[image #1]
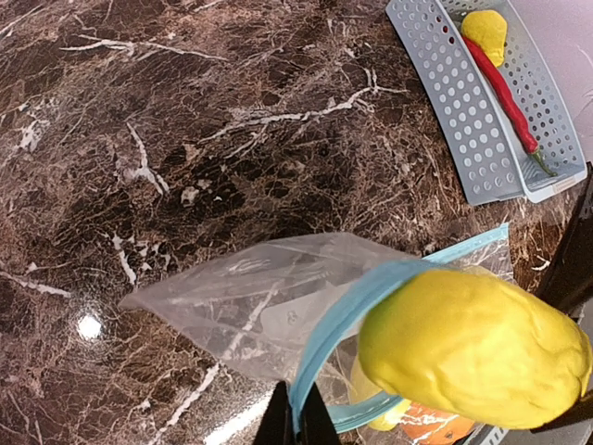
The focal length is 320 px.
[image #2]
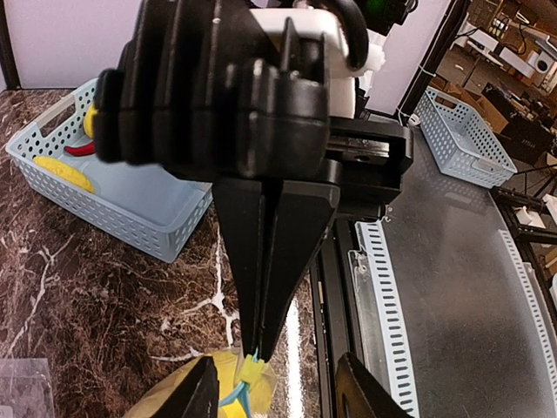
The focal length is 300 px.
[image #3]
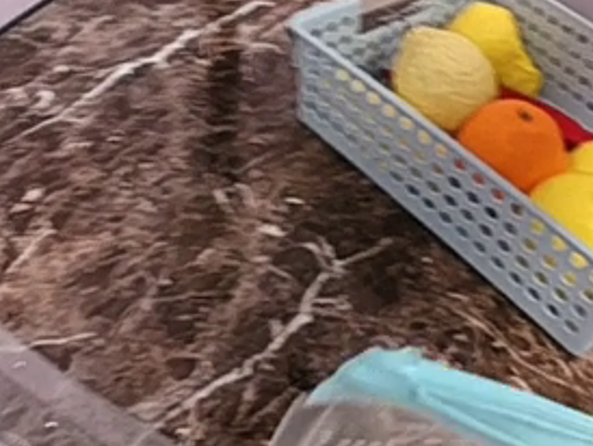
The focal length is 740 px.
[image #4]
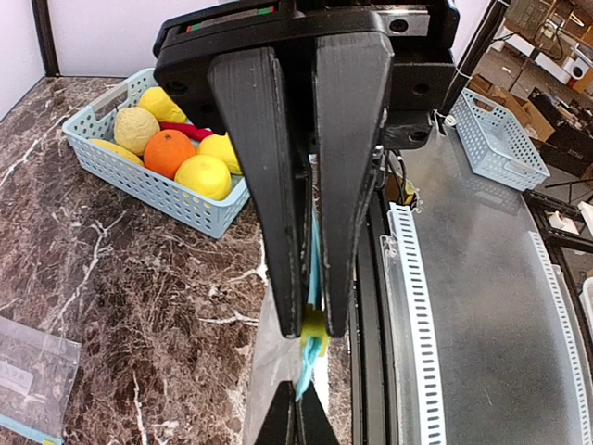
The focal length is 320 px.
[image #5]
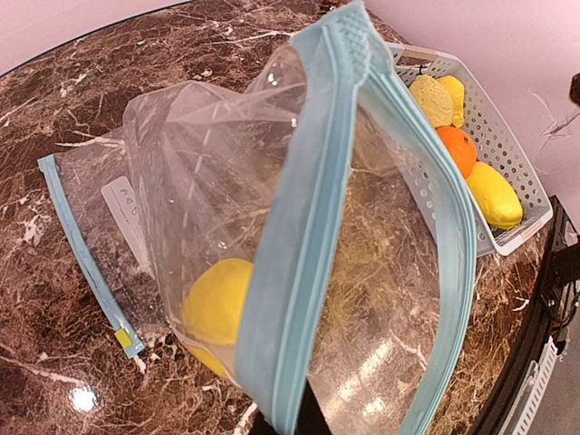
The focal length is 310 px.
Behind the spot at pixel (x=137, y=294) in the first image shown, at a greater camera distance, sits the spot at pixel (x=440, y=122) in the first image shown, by 98 millimeters.
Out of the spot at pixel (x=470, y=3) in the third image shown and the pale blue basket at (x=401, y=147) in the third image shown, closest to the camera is the pale blue basket at (x=401, y=147) in the third image shown.
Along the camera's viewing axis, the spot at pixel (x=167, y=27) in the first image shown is 252 millimeters out.
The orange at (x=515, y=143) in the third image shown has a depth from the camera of 450 millimeters.
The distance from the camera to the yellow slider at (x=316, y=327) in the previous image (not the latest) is 87 millimeters.
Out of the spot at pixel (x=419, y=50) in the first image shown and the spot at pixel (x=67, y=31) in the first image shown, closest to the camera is the spot at pixel (x=67, y=31) in the first image shown.
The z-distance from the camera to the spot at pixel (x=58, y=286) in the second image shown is 282 millimeters.
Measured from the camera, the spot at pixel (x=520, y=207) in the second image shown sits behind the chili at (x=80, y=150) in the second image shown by 192 millimeters.
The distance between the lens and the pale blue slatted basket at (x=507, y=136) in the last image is 373 millimeters.
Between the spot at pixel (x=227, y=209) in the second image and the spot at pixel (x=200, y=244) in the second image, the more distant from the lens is the spot at pixel (x=200, y=244) in the second image.
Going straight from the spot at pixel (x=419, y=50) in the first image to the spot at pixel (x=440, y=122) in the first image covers 88 millimeters.
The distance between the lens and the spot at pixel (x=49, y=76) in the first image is 214 millimeters.
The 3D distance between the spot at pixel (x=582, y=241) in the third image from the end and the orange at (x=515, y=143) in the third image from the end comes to 83 millimeters.
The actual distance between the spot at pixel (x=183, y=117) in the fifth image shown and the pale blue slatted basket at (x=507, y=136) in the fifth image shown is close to 450 millimeters.
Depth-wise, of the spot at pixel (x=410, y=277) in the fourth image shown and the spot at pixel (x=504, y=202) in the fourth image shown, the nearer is the spot at pixel (x=410, y=277) in the fourth image shown.
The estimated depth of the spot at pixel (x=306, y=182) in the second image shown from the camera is 103 millimeters.
